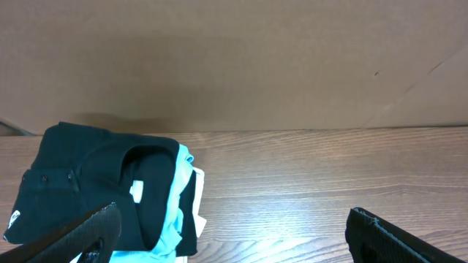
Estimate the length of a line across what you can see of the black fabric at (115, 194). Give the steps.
Actual size ≈ 19.6 cm
Edge pixels: (23, 180), (166, 202)
Size in pixels = √((166 − 23)² + (202 − 180)²) = 145 px
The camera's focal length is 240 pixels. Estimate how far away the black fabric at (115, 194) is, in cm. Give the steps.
Distance = focal length × actual size ÷ size in pixels = 240 × 19.6 ÷ 145 = 32.4 cm
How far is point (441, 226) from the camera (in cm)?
51.1
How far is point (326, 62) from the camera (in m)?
0.381
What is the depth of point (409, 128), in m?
0.636
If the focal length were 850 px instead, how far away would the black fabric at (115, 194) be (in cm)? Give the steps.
Distance = focal length × actual size ÷ size in pixels = 850 × 19.6 ÷ 145 = 114.9 cm
